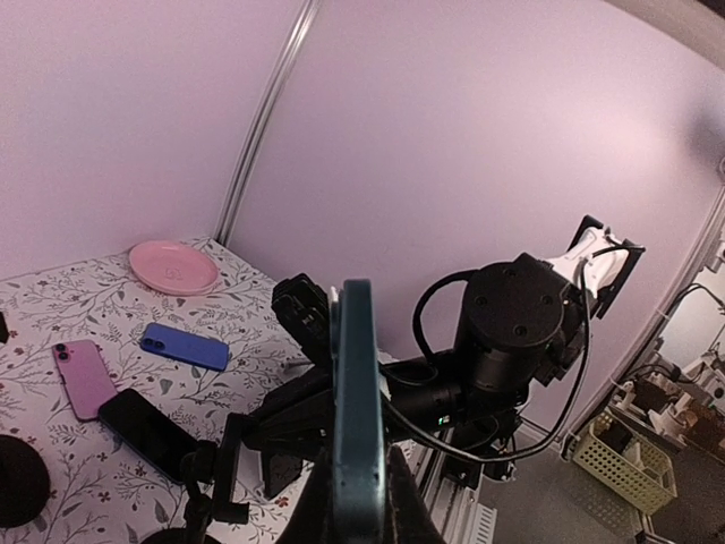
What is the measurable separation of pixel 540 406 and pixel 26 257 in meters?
1.096

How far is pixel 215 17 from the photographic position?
616 millimetres

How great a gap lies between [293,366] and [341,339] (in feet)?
2.006

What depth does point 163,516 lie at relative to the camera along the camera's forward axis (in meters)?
0.325

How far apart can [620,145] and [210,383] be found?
85.7 cm

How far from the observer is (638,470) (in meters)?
0.616

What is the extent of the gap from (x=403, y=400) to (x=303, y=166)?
75.3cm

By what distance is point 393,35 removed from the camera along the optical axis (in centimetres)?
75.3

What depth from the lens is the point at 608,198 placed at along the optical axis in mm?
650

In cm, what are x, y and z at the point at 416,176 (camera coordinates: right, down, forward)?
(12.2, -19.2, 79.8)

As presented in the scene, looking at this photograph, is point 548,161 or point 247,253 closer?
point 548,161

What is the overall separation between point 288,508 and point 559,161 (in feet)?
2.463

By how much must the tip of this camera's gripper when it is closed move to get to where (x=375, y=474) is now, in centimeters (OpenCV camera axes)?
(0.3, -1.4, -3.1)

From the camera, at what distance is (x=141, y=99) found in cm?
58.5

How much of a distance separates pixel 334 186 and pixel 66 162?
572mm

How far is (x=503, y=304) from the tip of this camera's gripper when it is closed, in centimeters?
13.3

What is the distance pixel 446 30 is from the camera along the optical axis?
70.8 cm

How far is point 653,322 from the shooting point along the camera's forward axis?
0.639 m

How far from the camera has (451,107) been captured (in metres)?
0.741

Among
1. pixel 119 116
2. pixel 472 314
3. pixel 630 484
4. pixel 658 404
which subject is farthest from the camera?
pixel 658 404

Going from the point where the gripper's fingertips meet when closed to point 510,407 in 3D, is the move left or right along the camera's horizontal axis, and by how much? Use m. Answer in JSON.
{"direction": "right", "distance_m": 0.107}

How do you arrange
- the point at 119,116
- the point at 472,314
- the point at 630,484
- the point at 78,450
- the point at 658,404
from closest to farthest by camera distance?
1. the point at 472,314
2. the point at 78,450
3. the point at 119,116
4. the point at 630,484
5. the point at 658,404

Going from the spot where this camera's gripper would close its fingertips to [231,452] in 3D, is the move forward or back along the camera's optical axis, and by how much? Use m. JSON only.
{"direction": "forward", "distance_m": 0.126}

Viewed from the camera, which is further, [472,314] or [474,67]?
[474,67]

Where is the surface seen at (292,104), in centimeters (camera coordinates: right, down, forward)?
(-16.1, -39.5, 87.9)

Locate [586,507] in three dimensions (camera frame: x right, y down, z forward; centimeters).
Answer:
(45.9, 48.5, 58.2)

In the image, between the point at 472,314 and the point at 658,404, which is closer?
the point at 472,314
